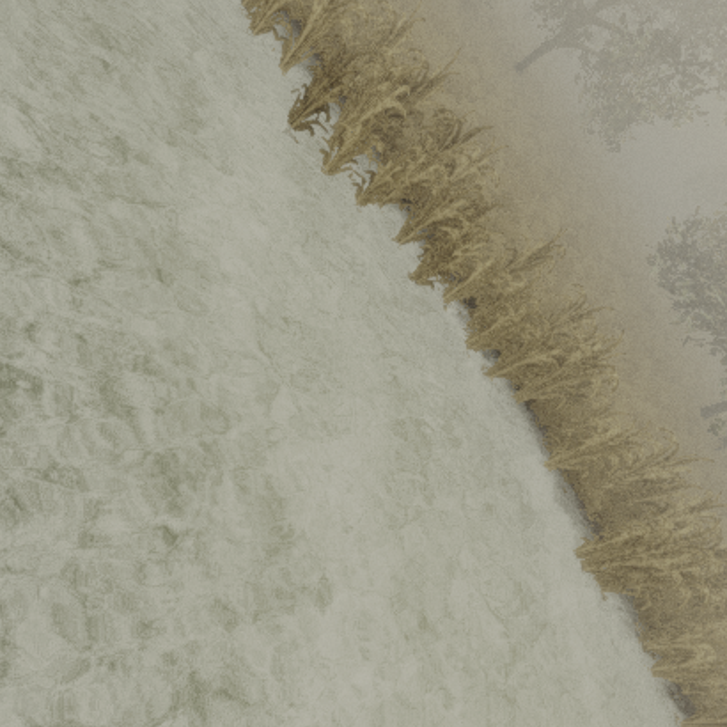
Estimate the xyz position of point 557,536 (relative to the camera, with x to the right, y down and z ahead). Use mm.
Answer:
(3257, 2937, 9475)

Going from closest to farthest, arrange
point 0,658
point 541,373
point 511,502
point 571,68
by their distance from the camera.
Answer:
1. point 0,658
2. point 511,502
3. point 541,373
4. point 571,68

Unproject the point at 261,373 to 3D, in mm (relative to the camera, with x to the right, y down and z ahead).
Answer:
(-1141, 128, 6284)

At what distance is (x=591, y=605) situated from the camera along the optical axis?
9.23 metres

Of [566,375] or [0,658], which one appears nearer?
[0,658]

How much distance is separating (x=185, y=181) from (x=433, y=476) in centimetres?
490

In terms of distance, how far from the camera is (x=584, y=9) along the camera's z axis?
24.1 meters

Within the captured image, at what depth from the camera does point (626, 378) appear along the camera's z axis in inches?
650

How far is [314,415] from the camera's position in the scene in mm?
6619

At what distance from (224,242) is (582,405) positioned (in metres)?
7.84

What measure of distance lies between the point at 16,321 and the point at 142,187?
236 centimetres

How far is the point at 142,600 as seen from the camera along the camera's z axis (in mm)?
4188

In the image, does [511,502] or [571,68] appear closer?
[511,502]

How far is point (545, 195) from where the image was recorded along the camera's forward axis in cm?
1928

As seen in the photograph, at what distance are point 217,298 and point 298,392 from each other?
1396 mm

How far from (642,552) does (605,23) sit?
22433 millimetres

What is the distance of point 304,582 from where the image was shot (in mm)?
5421

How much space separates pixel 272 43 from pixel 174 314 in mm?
6276

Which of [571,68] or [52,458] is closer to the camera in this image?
[52,458]

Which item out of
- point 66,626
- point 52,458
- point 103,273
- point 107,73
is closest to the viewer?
point 66,626

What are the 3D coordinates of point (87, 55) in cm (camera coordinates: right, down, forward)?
(-306, -337, 644)

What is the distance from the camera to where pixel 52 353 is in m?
4.55
